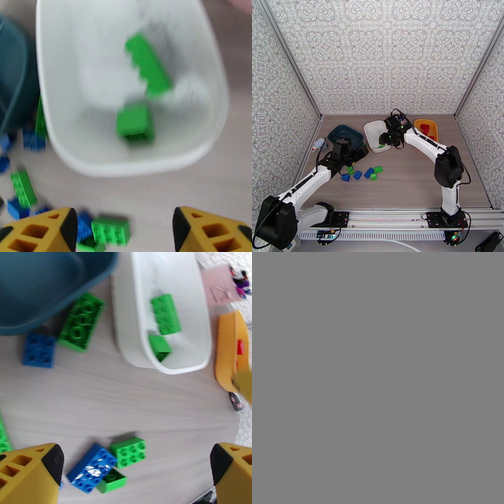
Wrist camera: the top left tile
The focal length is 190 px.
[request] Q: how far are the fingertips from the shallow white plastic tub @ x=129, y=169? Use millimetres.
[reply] Something like 60 mm.
